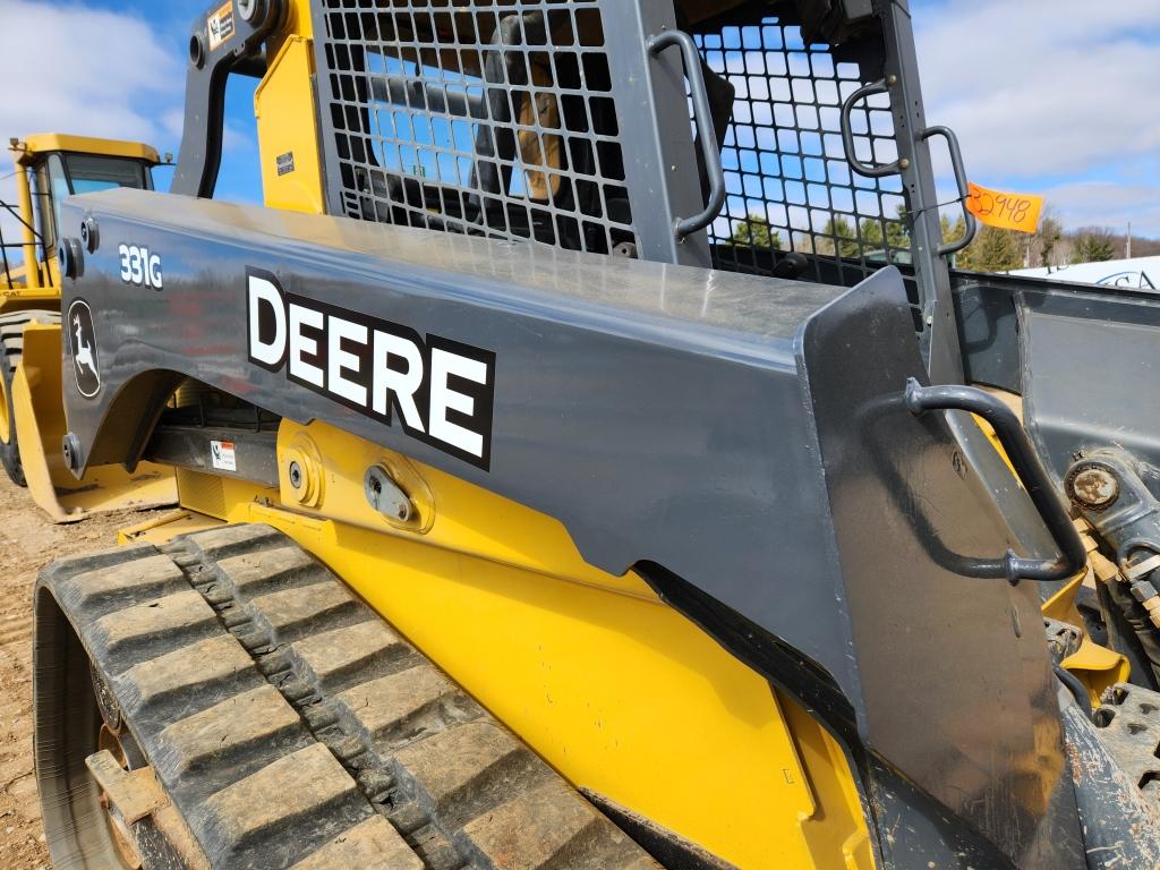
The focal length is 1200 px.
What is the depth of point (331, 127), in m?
2.959
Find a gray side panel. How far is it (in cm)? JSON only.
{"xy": [571, 385], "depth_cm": 192.8}
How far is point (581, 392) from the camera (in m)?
1.917
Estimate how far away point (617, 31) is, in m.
2.323
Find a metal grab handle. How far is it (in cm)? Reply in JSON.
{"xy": [701, 124], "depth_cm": 222.8}
